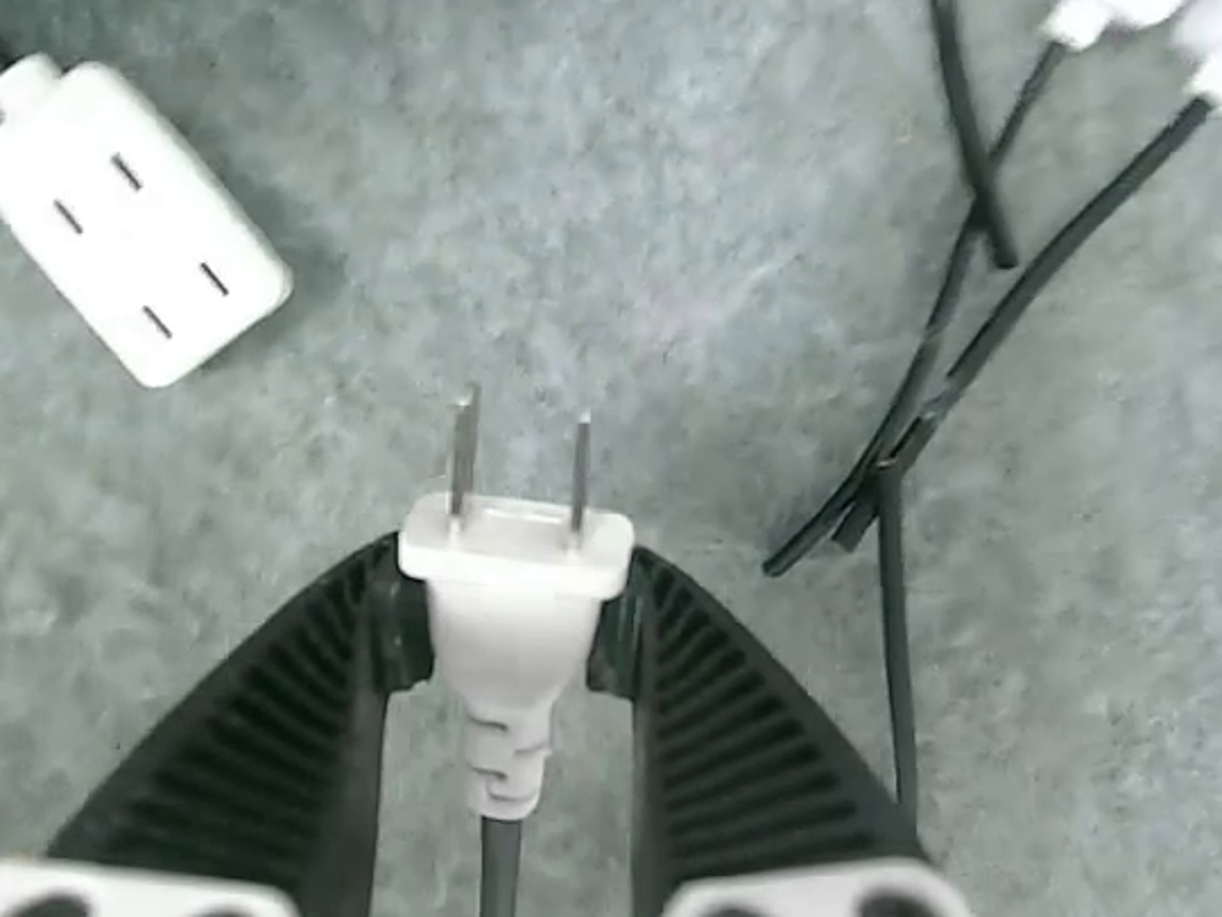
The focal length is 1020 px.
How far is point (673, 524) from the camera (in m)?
0.223
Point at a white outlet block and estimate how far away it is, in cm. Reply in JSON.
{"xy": [125, 225], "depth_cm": 17.1}
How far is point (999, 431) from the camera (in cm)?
23.6
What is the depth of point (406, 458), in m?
0.209
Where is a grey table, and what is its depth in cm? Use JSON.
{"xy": [578, 157], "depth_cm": 20.3}
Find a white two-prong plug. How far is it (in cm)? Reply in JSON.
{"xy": [510, 542], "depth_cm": 12.0}
